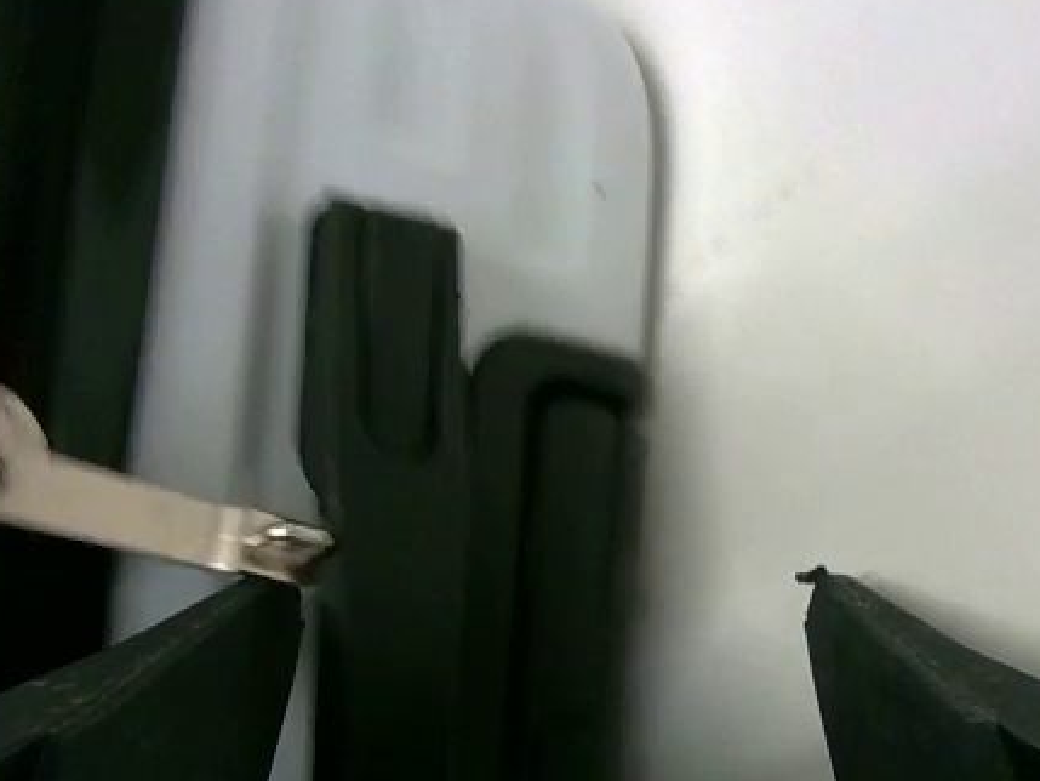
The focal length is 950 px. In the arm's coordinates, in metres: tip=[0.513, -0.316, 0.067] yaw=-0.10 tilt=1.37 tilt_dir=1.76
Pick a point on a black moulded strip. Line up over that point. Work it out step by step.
Black moulded strip: pixel (539, 692)
Spot straight below the gripper: (756, 622)
Offset right in the picture ≈ -0.024 m
Offset up in the picture ≈ -0.011 m
Picture right, in the arm's axes = (cos(yaw), sin(yaw)) = (cos(-0.10), sin(-0.10)) = (0.995, -0.100)
Picture up, in the arm's axes = (-sin(yaw), cos(yaw)) = (0.100, 0.995)
Move = offset right * picture right + offset up * picture up = -0.024 * (0.995, -0.100) + (-0.011) * (0.100, 0.995) = (-0.025, -0.009) m
Target = tip + move = (0.513, -0.316) + (-0.025, -0.009) = (0.488, -0.325) m
Length of the move = sqrt((-0.025)^2 + (-0.009)^2) = 0.027 m
Lined up already (within 0.02 m)? 0.027 >= 0.02, so no
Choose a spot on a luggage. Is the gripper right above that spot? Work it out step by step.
Luggage: pixel (248, 255)
Spot straight below the gripper: (756, 622)
Offset right in the picture ≈ -0.009 m
Offset up in the picture ≈ 0.047 m
Picture right, in the arm's axes = (cos(yaw), sin(yaw)) = (cos(-0.10), sin(-0.10)) = (0.995, -0.100)
Picture up, in the arm's axes = (-sin(yaw), cos(yaw)) = (0.100, 0.995)
Move = offset right * picture right + offset up * picture up = -0.009 * (0.995, -0.100) + 0.047 * (0.100, 0.995) = (-0.004, 0.048) m
Target = tip + move = (0.513, -0.316) + (-0.004, 0.048) = (0.509, -0.268) m
Length of the move = sqrt((-0.004)^2 + 0.048^2) = 0.048 m
Lined up (within 0.02 m)? 0.048 >= 0.02, so no
